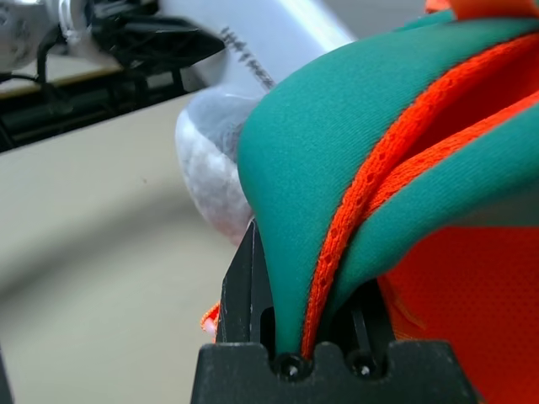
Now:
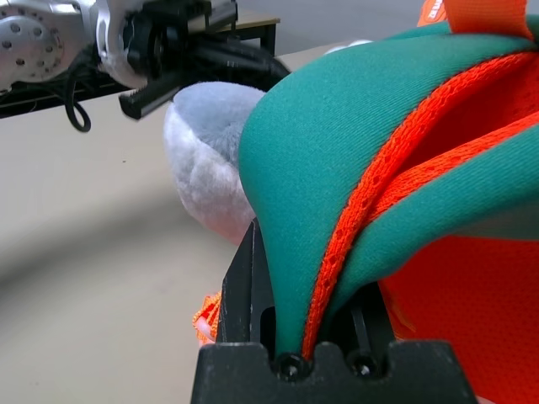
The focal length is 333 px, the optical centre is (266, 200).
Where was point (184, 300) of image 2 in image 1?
[194, 308]
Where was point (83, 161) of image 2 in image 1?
[96, 179]
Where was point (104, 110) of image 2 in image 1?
[115, 129]
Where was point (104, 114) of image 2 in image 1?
[114, 132]
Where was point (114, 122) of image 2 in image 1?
[124, 140]
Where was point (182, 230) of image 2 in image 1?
[191, 240]
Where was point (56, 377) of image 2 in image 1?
[72, 389]
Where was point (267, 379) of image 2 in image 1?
on the gripper
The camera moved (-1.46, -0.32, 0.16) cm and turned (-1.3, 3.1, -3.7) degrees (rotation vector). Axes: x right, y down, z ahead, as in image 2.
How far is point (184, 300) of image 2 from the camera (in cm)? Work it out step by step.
Match in image 1: (194, 308)
Lens distortion: small
Without the rotation = (194, 308) rotated by (1.3, -3.1, 3.7) degrees = (169, 296)
Parallax in x = 169 - 184 = -15 px
Pixels from centre = 169 - 266 = -97 px
Depth = (focal length × move right - pixels from centre × move ahead) / parallax = (333 × (-1.46) - (-97) × 0.16) / (-15) = (-486.18 - (-15.52)) / (-15) = -470.66 / (-15) = 31.4 cm
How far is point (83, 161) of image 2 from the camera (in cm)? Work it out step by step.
Match in image 1: (96, 179)
Lens distortion: small
Without the rotation = (96, 179) rotated by (1.3, -3.1, 3.7) degrees = (74, 159)
Parallax in x = 74 - 83 = -9 px, too small to triangulate
Depth ≈ 48.5 cm
